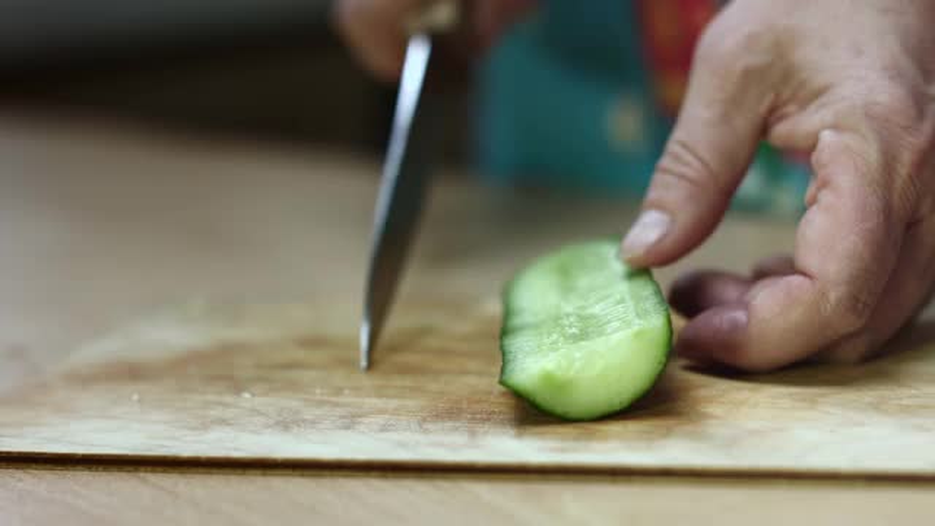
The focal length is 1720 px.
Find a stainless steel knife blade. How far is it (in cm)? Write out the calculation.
Position in the image: (401, 190)
Edges: (365, 368), (427, 32)
Size in pixels = √((427 - 365)² + (368 - 32)²) = 342 px
Real size ≈ 10.9 cm
Distance = focal length · real size / size in pixels = 1720 · 10.9 / 342 = 54.8 cm
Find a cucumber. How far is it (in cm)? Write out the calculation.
Position in the image: (583, 332)
Edges: (538, 408), (624, 263)
Size in pixels = √((624 - 538)² + (408 - 263)²) = 169 px
Real size ≈ 4.1 cm
Distance = focal length · real size / size in pixels = 1720 · 4.1 / 169 = 41.7 cm
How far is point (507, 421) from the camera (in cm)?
41.4
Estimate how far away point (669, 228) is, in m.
0.456
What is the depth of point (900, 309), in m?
0.445
